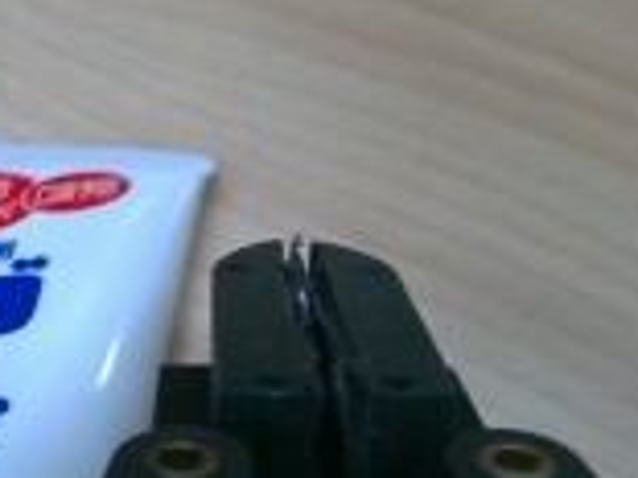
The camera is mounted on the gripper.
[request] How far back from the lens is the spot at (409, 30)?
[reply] 6.4 inches
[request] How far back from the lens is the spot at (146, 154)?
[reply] 5.8 inches
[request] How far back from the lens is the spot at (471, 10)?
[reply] 6.5 inches
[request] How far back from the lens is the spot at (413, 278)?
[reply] 5.7 inches
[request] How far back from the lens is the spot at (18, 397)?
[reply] 4.5 inches
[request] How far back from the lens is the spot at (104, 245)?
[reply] 5.1 inches
